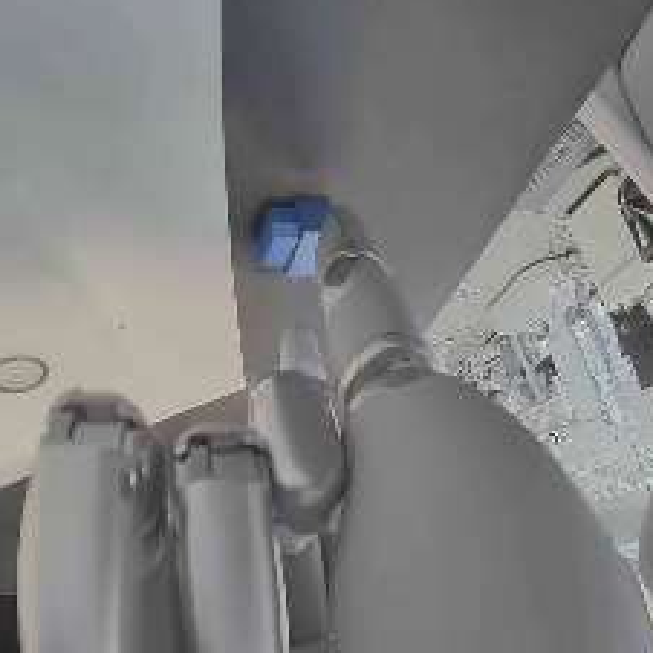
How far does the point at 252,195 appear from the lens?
121 millimetres

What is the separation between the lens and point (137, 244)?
0.110 meters

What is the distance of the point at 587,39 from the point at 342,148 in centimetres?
9.8

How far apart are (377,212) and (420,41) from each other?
0.216 ft

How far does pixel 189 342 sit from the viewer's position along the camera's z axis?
16.7 centimetres

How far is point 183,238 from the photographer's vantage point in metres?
0.118

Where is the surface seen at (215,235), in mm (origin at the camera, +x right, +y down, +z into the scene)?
(-36, -24, 125)

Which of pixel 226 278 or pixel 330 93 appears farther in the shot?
pixel 226 278

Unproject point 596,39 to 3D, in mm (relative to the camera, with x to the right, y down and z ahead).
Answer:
(96, -92, 111)

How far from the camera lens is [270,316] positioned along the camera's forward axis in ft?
0.611

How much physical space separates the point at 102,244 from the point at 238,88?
0.051 metres

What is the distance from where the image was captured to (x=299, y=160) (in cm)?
11.9

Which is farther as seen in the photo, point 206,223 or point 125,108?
point 206,223

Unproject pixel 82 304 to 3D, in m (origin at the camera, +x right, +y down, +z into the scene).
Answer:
(-0.079, -0.008, 0.115)

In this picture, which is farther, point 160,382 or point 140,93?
point 160,382

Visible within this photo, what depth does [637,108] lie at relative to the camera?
19.7cm

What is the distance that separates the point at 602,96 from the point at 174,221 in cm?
27.4

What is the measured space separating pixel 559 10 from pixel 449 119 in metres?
0.049

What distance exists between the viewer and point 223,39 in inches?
3.01

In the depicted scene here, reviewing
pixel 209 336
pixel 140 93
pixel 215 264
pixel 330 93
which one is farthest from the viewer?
pixel 209 336

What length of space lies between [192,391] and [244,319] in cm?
5.7

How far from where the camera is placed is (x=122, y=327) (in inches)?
5.34

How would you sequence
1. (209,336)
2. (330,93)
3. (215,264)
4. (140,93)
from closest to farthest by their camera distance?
(140,93) < (330,93) < (215,264) < (209,336)
